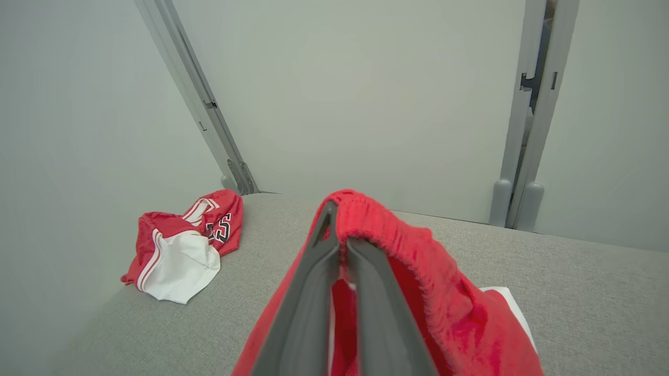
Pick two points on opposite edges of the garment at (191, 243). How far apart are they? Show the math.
True size: about 14.3 cm
Edge pixels: (138, 227), (225, 254)
Apparent size = sqrt((225 - 138)^2 + (254 - 227)^2) = 91 px
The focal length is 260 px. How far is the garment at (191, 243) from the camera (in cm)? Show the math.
Distance = focal length * true size / apparent size = 260 * 14.3 / 91 = 40.9 cm
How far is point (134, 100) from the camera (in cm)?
71.9
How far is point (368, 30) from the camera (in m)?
0.600
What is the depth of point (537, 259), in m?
0.324
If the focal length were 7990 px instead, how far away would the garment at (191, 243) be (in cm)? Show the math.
Distance = focal length * true size / apparent size = 7990 * 14.3 / 91 = 1255.6 cm
